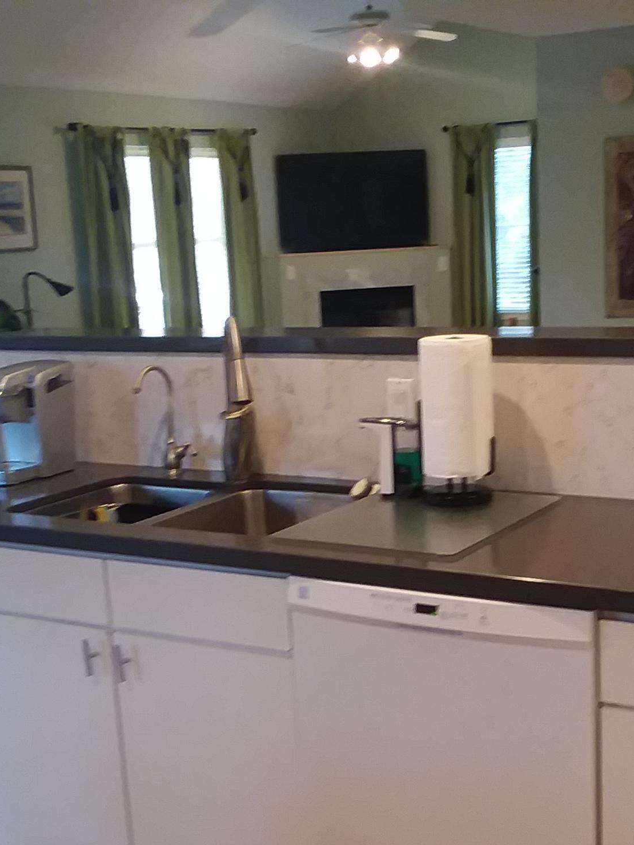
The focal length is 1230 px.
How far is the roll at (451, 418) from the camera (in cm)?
263.7
